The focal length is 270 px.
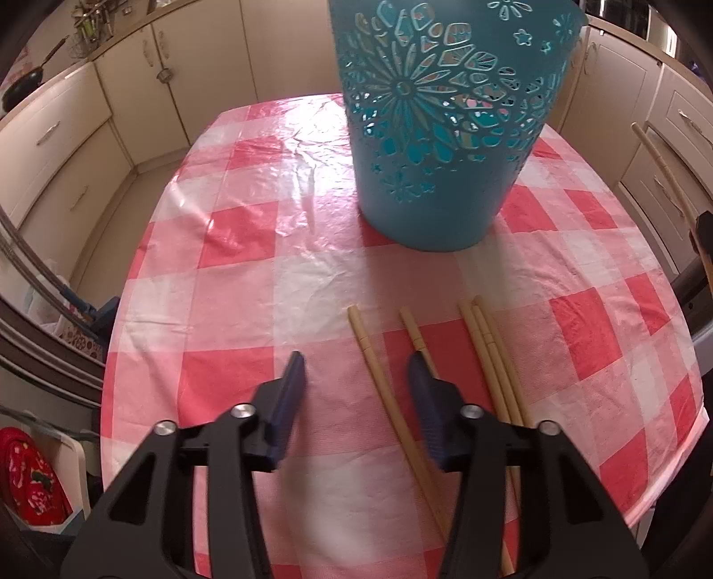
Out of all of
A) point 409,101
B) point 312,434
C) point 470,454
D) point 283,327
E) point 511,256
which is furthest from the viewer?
point 511,256

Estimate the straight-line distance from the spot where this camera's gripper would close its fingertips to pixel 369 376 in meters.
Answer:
0.01

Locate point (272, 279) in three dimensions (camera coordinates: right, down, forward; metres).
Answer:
(-0.047, -0.006, 0.154)

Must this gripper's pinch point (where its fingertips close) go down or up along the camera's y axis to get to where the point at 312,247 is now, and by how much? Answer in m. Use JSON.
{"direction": "up", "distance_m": 0.060}

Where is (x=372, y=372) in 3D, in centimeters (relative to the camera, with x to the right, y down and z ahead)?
(0.9, 3.9, 12.5)

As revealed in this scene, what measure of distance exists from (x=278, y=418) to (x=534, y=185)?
0.27 meters

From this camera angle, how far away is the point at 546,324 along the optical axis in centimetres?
13.5

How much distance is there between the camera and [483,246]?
0.17 m

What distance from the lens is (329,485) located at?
3.79 inches

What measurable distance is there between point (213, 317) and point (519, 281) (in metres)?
0.19

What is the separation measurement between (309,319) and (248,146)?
0.668 ft

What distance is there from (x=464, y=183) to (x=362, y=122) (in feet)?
0.18

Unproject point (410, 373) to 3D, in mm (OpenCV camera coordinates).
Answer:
(24, 37, 114)

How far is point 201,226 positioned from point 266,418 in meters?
0.16

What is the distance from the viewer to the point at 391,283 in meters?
0.15

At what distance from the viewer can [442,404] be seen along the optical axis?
8.2cm

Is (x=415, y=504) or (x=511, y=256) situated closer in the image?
(x=415, y=504)

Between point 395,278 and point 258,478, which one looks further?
point 395,278

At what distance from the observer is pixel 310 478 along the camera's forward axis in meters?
0.10

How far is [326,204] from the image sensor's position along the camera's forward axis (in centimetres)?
18.8

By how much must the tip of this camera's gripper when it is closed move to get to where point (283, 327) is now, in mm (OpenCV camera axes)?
(-37, -15, 8)

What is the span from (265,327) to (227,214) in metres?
0.10

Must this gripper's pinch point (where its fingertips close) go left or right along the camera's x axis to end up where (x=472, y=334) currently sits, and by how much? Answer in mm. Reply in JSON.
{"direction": "right", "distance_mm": 62}

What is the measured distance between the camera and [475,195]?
12.1 cm

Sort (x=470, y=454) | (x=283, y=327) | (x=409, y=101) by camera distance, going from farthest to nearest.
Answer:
(x=283, y=327) → (x=409, y=101) → (x=470, y=454)

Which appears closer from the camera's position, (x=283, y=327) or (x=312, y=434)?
(x=312, y=434)

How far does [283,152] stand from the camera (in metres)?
0.23
